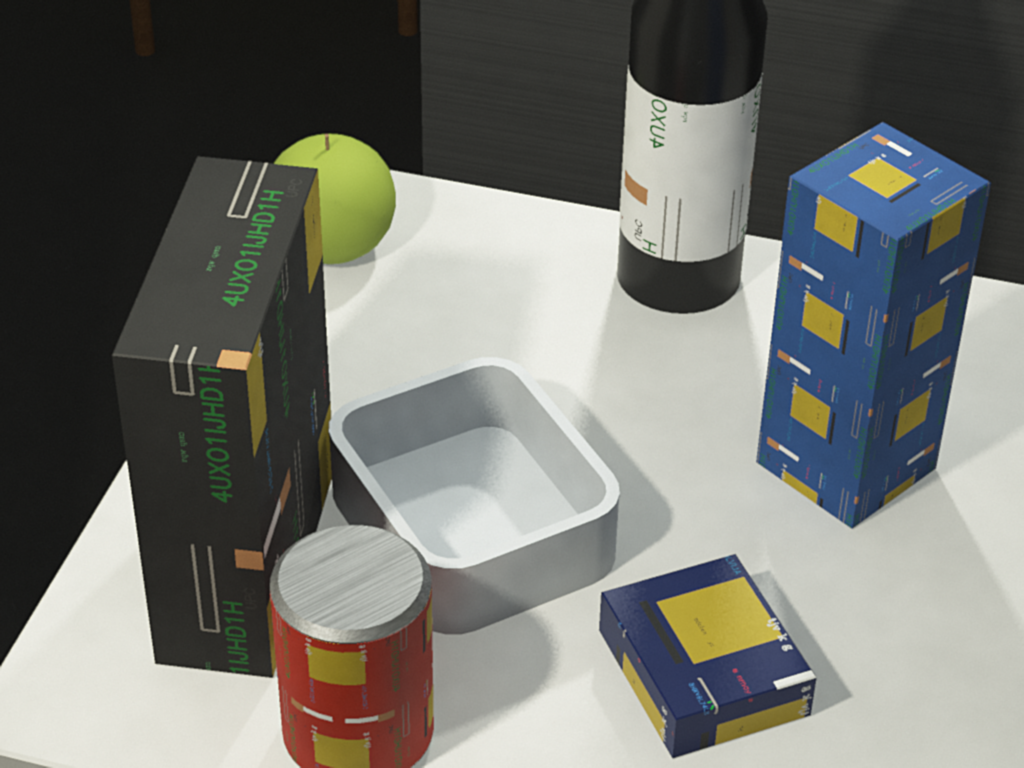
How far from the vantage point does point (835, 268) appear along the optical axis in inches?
43.99

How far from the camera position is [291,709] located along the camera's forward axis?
41.24 inches

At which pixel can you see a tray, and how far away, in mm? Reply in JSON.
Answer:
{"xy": [478, 489], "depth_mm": 1219}

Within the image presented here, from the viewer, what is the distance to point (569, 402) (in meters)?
1.278

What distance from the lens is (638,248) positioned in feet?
4.336

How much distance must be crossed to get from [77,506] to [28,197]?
59.7cm

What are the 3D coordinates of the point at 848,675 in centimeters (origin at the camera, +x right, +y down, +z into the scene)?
(17.0, 14.7, 112.6)

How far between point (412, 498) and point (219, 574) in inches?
6.56

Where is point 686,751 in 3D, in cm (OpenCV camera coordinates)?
(8.5, 17.8, 108.4)

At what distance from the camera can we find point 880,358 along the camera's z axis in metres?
1.124

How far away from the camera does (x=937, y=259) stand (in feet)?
3.649

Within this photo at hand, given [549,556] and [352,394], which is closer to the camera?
[549,556]

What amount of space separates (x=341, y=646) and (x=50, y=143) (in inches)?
84.99

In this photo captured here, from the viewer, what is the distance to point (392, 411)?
1.214 meters

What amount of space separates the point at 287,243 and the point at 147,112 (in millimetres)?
2107

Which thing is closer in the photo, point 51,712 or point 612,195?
point 51,712

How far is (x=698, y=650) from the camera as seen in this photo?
3.600 ft
